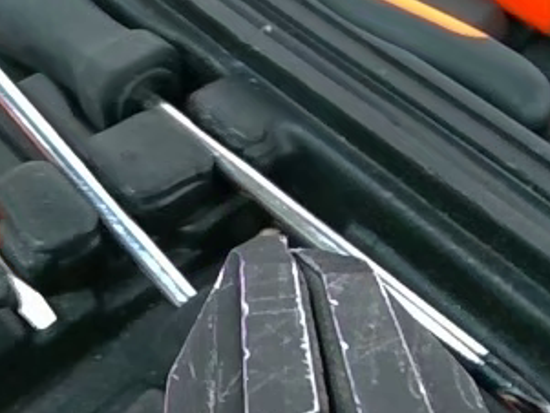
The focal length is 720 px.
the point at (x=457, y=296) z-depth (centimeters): 12
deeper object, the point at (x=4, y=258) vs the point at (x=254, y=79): point at (x=254, y=79)
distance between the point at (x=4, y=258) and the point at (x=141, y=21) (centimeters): 6
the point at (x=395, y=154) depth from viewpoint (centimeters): 12
